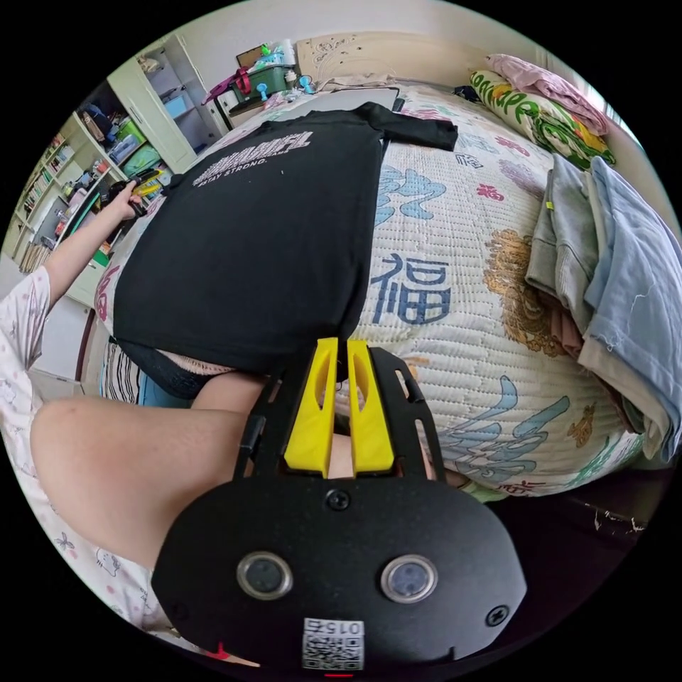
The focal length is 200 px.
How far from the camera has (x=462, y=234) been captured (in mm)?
252

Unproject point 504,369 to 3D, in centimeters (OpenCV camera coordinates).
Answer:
(19.9, 2.6, 19.6)

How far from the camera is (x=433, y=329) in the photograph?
208 mm

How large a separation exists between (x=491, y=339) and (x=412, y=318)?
0.345ft

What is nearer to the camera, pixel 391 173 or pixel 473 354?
pixel 473 354

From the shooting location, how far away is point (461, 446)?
218mm

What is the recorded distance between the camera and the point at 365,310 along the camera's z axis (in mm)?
240

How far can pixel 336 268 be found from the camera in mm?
237

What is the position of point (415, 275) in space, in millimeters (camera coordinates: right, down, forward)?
(99, -96, 247)

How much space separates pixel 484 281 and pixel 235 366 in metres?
0.34

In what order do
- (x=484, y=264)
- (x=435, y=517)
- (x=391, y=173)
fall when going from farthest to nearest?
(x=391, y=173), (x=484, y=264), (x=435, y=517)

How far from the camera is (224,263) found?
0.27 metres

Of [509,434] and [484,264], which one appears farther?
[484,264]

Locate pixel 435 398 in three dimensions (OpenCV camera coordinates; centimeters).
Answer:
(10.8, 5.9, 21.3)

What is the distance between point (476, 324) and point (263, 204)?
1.272 feet

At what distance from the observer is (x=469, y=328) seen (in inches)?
8.18

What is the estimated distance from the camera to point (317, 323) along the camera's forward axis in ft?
0.74

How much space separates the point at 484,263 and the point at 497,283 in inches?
1.54

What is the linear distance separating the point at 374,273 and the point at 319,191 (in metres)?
0.18

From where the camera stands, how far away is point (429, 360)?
217 mm

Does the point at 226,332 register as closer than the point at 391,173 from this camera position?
Yes

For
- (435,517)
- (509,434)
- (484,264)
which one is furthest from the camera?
(484,264)

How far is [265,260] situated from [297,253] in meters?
0.05
